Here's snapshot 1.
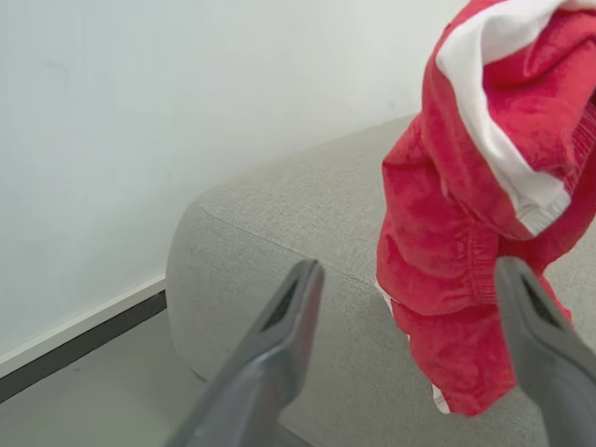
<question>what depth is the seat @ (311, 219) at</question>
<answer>approx. 0.48m</answer>
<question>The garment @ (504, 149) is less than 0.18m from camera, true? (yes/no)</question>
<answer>yes</answer>
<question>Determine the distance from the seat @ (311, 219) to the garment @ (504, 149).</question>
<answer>approx. 0.34m</answer>
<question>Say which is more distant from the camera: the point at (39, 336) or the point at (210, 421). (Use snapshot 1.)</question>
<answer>the point at (39, 336)</answer>
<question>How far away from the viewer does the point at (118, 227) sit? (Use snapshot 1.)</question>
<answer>approx. 0.74m</answer>
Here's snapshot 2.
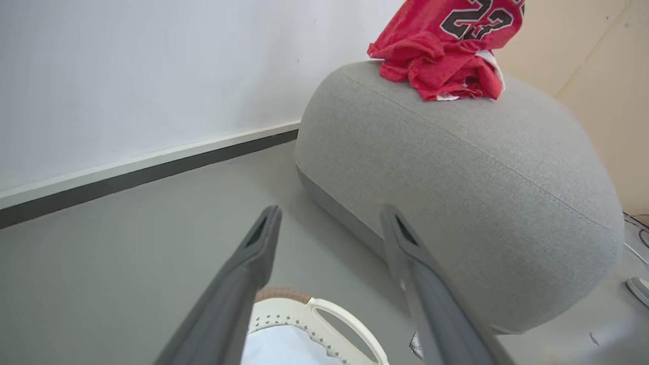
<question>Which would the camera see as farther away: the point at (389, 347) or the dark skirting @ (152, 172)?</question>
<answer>the dark skirting @ (152, 172)</answer>
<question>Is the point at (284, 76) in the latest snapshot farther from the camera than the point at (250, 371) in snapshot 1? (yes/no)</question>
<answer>yes</answer>
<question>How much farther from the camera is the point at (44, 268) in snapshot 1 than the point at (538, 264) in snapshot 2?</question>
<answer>0.36m</answer>
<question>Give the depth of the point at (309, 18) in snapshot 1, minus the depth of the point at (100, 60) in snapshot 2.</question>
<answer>0.53m</answer>
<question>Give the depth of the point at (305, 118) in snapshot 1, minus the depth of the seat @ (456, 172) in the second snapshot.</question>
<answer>0.64m</answer>
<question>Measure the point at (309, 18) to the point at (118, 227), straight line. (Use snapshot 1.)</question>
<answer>approx. 0.54m</answer>
